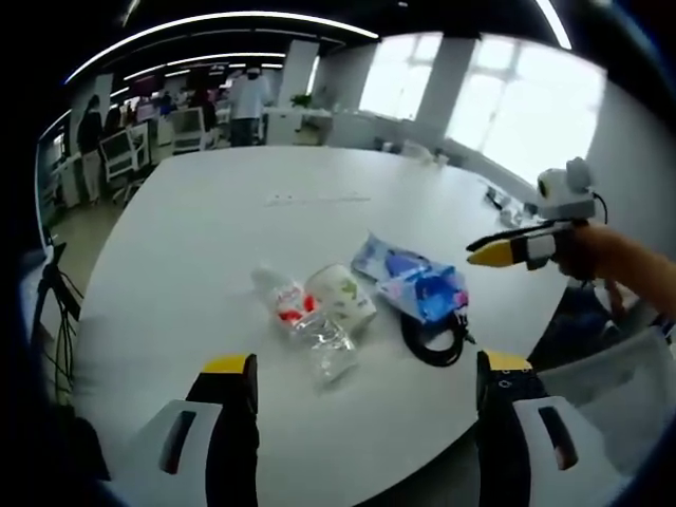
sensor-to-point (287, 129) distance:
8 ft
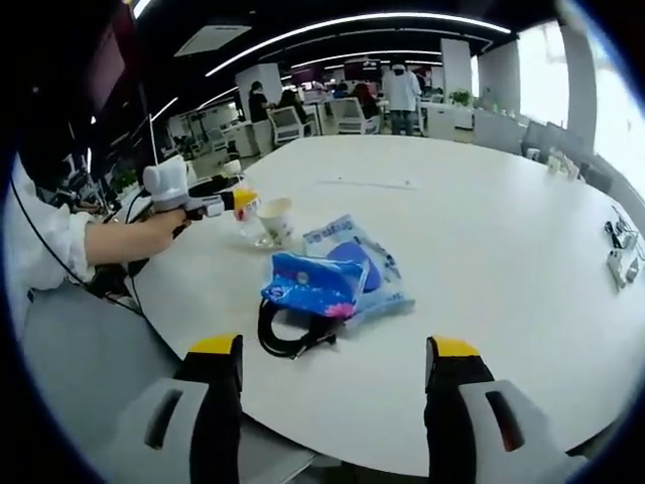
sensor-to-point (268, 106) distance:
9 ft
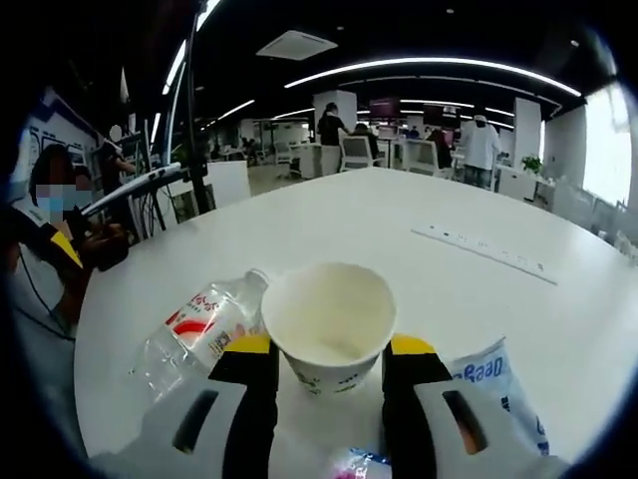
sensor-to-point (460, 180) distance:
7 ft
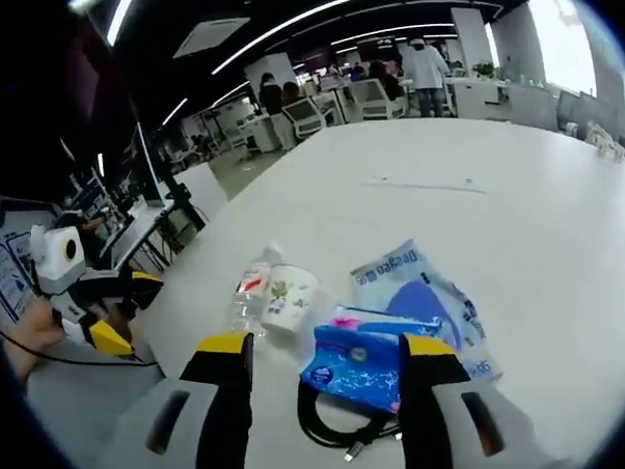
sensor-to-point (337, 142) distance:
3 ft
